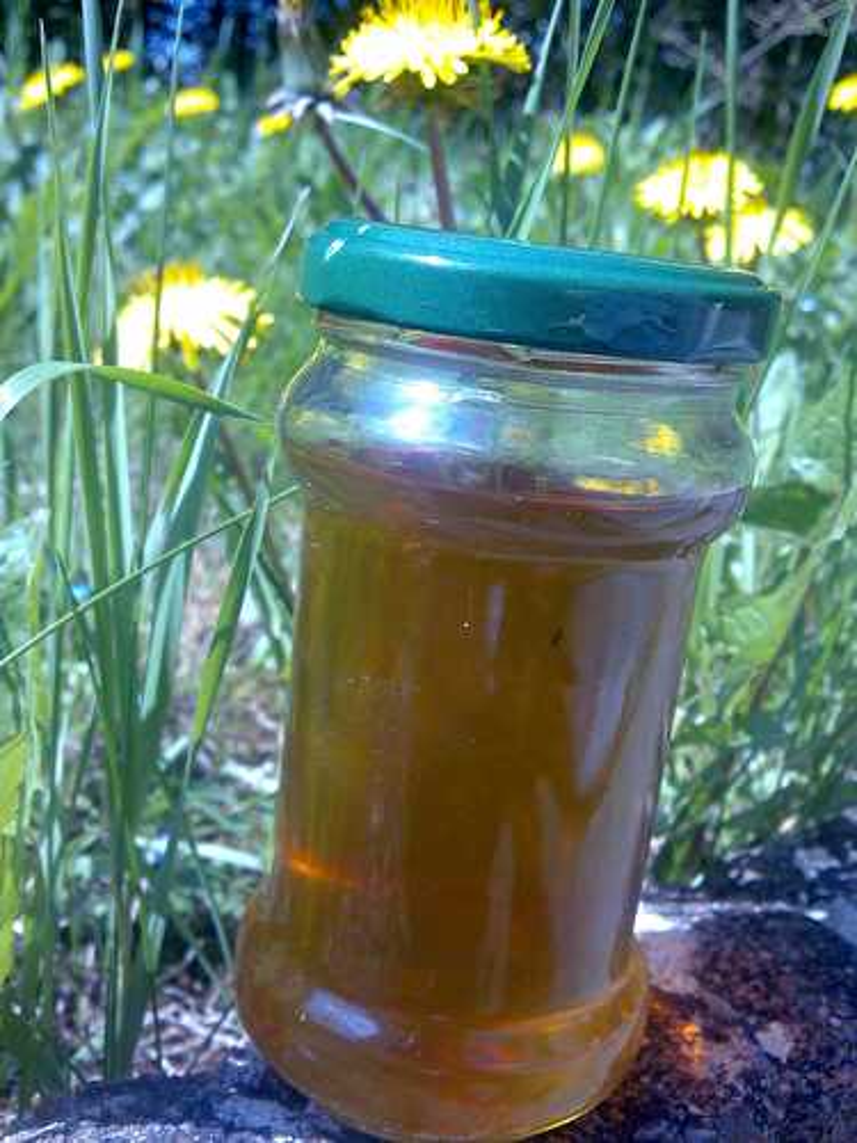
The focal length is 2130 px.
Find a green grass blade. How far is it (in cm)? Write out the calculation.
Position in the image: (229, 618)
Edges: (193, 750), (266, 488)
Size in pixels = sqrt((266 - 193)**2 + (750 - 488)**2) = 272 px
Physical size ~ 4.7 cm
Distance from the camera = focal length * physical size / size in pixels = 2130 * 4.7 / 272 = 36.8 cm
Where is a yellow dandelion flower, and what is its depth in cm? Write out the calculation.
Position in the image: (183, 314)
Edges: (117, 330), (254, 298)
Size in pixels = sqrt((254 - 117)**2 + (330 - 298)**2) = 141 px
Physical size ~ 3.1 cm
Distance from the camera = focal length * physical size / size in pixels = 2130 * 3.1 / 141 = 46.8 cm
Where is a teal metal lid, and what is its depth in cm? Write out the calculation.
Position in the image: (540, 293)
Edges: (307, 266), (773, 321)
Size in pixels = sqrt((773 - 307)**2 + (321 - 266)**2) = 469 px
Physical size ~ 7.2 cm
Distance from the camera = focal length * physical size / size in pixels = 2130 * 7.2 / 469 = 32.7 cm
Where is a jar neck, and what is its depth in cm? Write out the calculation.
Position in the image: (529, 357)
Edges: (318, 330), (734, 385)
Size in pixels = sqrt((734 - 318)**2 + (385 - 330)**2) = 420 px
Physical size ~ 6.7 cm
Distance from the camera = focal length * physical size / size in pixels = 2130 * 6.7 / 420 = 34.0 cm
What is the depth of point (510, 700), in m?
0.350
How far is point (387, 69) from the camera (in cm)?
41.5
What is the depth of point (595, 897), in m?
0.367
